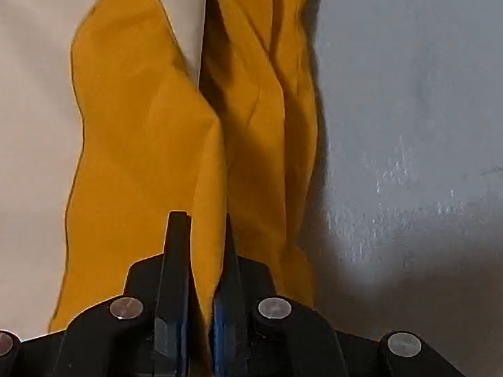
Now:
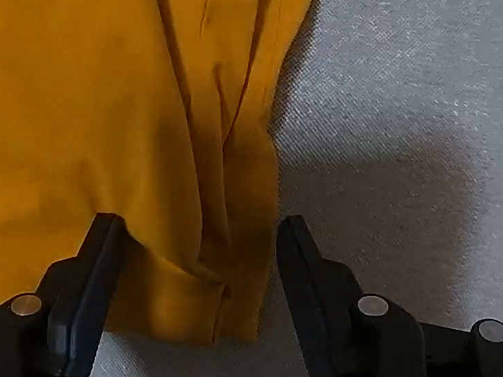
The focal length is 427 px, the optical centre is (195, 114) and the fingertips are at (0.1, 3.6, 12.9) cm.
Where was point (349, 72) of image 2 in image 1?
[351, 195]
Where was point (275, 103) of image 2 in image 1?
[303, 227]
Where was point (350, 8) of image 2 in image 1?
[346, 152]
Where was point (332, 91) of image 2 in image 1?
[342, 210]
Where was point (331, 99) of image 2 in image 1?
[342, 216]
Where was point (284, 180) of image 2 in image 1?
[318, 285]
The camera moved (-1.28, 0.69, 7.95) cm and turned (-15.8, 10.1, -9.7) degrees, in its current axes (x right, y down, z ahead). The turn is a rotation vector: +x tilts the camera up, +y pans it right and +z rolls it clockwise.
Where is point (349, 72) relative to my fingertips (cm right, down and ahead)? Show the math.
Match in image 1: (351, 195)
Lens distortion: large, but it mostly cancels out here
Without the rotation = (351, 195) rotated by (15.8, -10.1, 9.7) degrees = (263, 93)
Shift in x = 263 - 349 = -86 px
Pixels from centre = 263 - 195 = 68 px
Depth = (focal length · move right - pixels from centre · move ahead) / shift = (427 · (-1.28) - 68 · 7.95) / (-86) = (-546.56 - 540.6) / (-86) = -1087.16 / (-86) = 12.6 cm
Right of the camera ≈ 4.8 cm
Down from the camera ≈ -1.3 cm
Offset = (right, down, depth) - fingertips = (4.8, -1.3, 12.6) - (0.1, 3.6, 12.9) = (4.7, -4.9, -0.3) cm
Between the fingers? no
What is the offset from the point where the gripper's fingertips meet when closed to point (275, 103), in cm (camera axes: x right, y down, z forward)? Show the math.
Match in image 1: (303, 227)
Lens distortion: too large to triangulate
Depth by eye ≈ 13.9 cm
Right of the camera = (x - centre x) · depth / focal length = (275 - 195) · 13.9 / 427 = 2.6 cm
Down from the camera = (y - centre y) · depth / focal length = (103 - 114) · 13.9 / 427 = -0.4 cm
Offset = (right, down, depth) - fingertips = (2.6, -0.4, 13.9) - (0.1, 3.6, 12.9) = (2.5, -4.0, 1.0) cm
Between the fingers? no
